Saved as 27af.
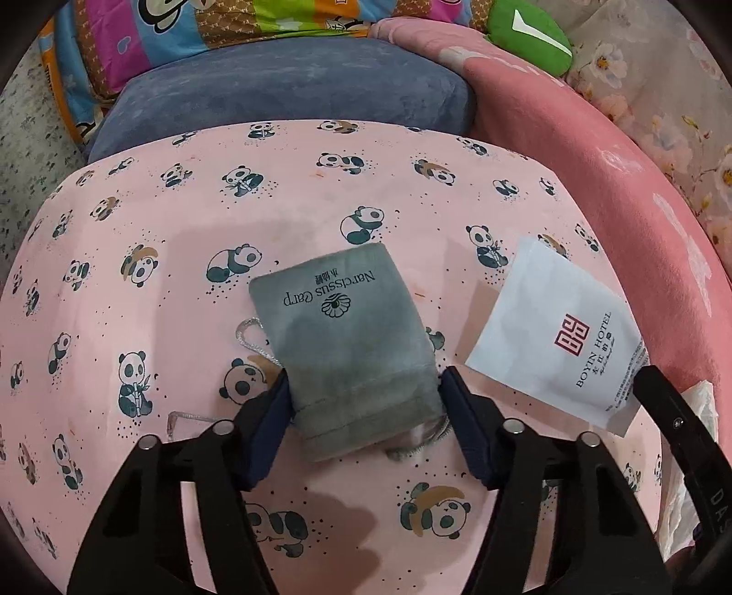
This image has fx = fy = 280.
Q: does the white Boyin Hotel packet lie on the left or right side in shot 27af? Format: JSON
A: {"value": "right"}
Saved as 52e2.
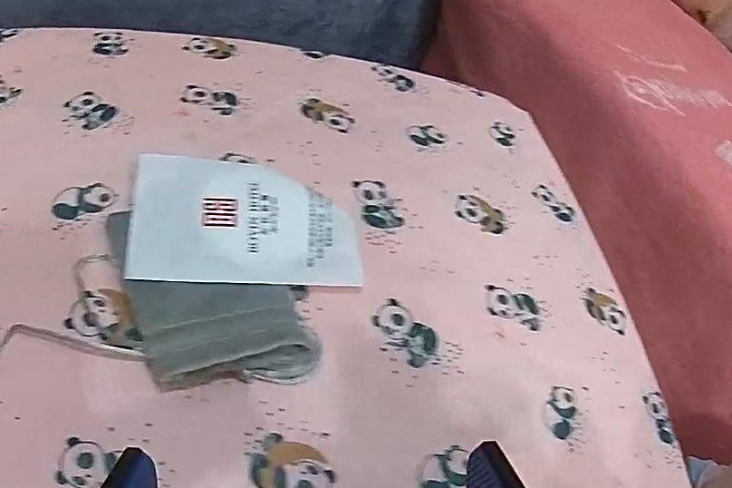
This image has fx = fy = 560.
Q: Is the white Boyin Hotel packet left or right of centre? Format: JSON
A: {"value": "left"}
